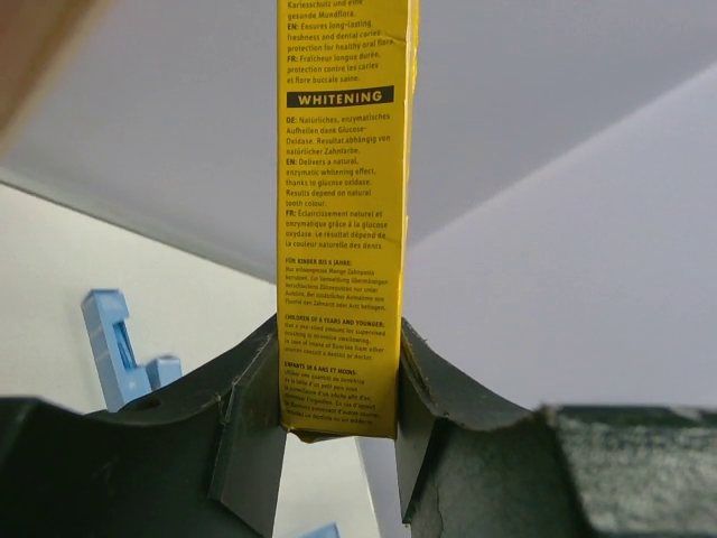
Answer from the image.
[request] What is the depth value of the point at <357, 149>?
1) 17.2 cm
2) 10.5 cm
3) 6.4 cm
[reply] 2) 10.5 cm
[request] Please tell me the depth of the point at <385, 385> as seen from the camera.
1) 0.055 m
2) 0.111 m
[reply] 2) 0.111 m
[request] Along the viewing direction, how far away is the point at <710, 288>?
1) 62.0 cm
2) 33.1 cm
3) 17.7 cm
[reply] 1) 62.0 cm
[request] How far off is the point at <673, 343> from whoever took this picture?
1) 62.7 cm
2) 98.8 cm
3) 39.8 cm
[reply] 1) 62.7 cm
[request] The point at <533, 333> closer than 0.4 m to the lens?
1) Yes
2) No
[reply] 2) No
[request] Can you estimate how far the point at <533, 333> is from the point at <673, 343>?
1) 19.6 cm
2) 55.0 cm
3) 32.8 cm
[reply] 1) 19.6 cm
